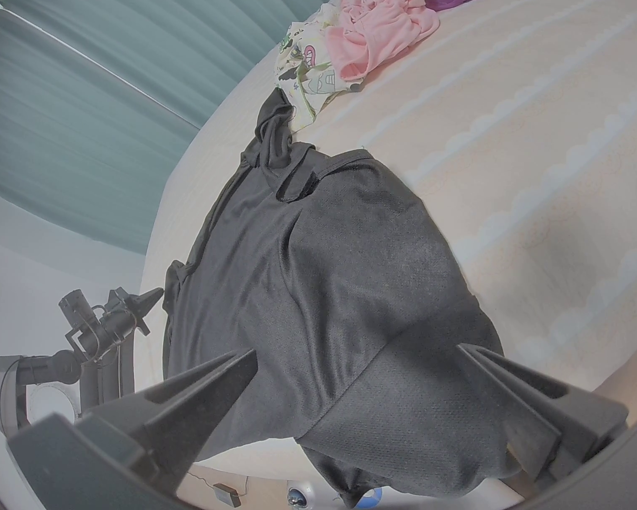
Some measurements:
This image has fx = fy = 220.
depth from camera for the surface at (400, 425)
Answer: 10.8 cm.
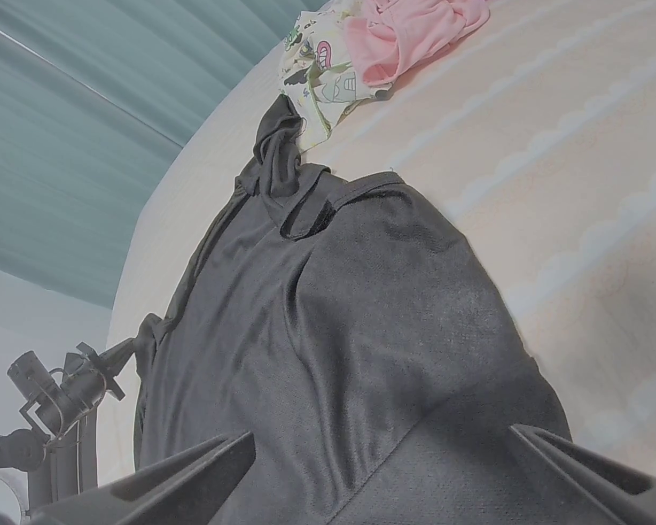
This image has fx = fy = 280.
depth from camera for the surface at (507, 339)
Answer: 11.2 cm.
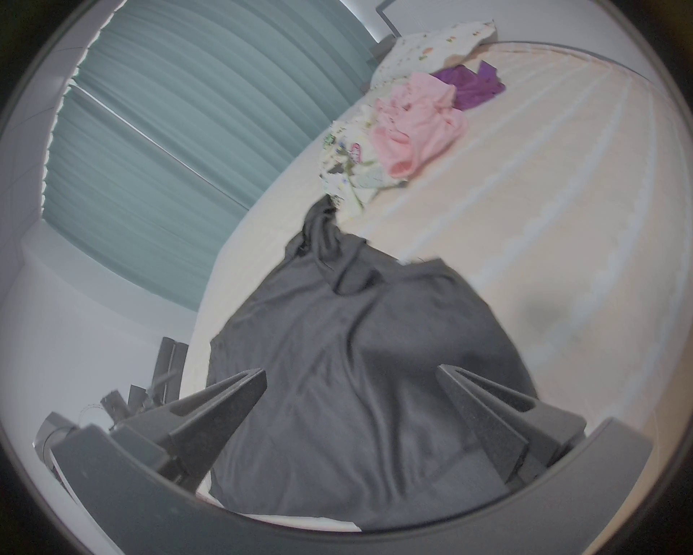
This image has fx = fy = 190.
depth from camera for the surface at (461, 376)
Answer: 7.2 cm.
